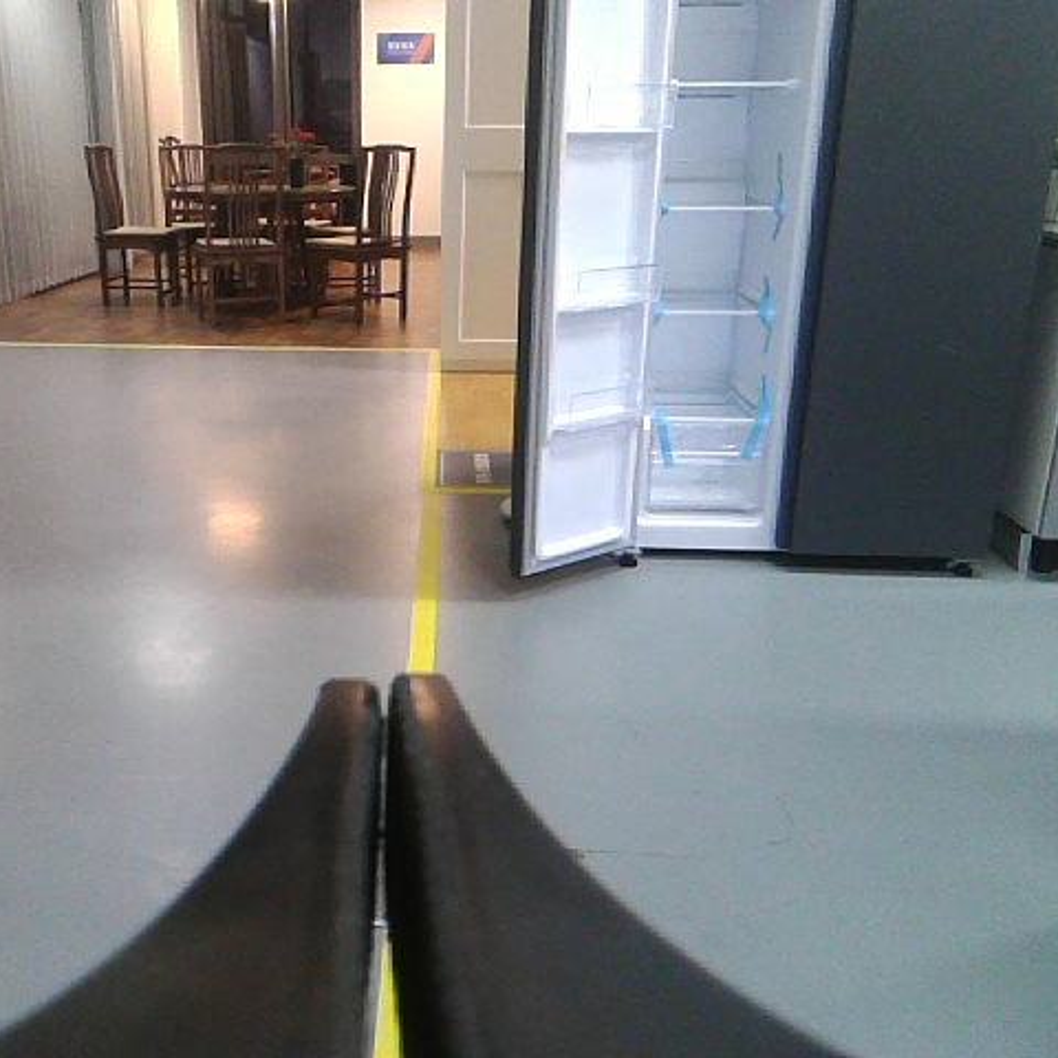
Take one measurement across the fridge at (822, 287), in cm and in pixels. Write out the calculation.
Real span ≈ 116.8 cm
Edge pixels: (521, 287), (1030, 287)
Span in the image = 1030 - 521 = 509 px
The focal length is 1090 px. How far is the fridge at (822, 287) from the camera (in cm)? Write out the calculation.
Distance = focal length * real span / span in the image = 1090 * 116.8 / 509 = 250.1 cm
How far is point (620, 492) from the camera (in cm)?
264.4
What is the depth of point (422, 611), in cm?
245.6
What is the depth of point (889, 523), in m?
2.646
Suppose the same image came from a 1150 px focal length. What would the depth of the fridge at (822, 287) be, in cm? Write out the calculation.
Distance = focal length * real span / span in the image = 1150 * 116.8 / 509 = 263.9 cm
